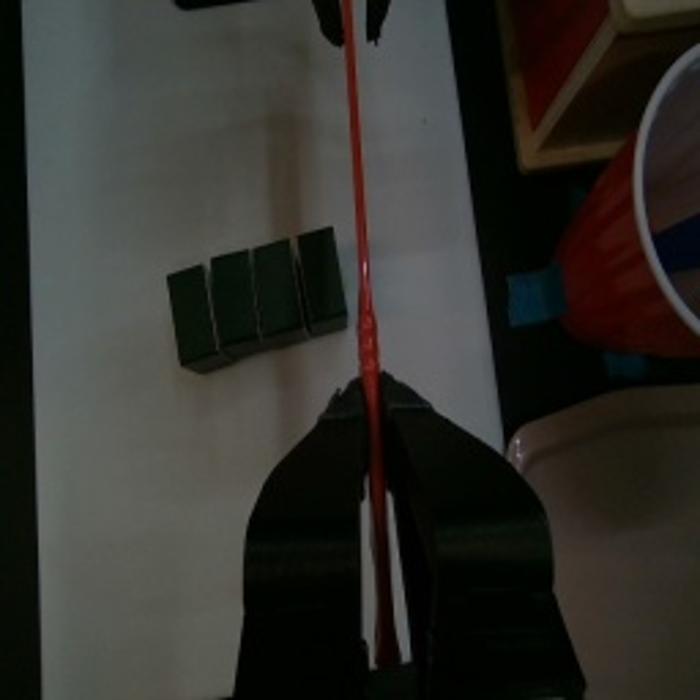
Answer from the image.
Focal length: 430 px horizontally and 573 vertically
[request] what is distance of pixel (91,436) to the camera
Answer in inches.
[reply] 10.3 in.
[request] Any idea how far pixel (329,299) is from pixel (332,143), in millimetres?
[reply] Roughly 93 mm.
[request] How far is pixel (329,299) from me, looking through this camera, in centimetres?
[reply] Approximately 23.1 cm.
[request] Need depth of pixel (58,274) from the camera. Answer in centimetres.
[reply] Looks like 27.1 cm.
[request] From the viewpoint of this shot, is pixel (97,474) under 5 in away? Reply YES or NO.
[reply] NO
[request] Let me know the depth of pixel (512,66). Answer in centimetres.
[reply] Pixel (512,66) sits about 26.8 cm away.
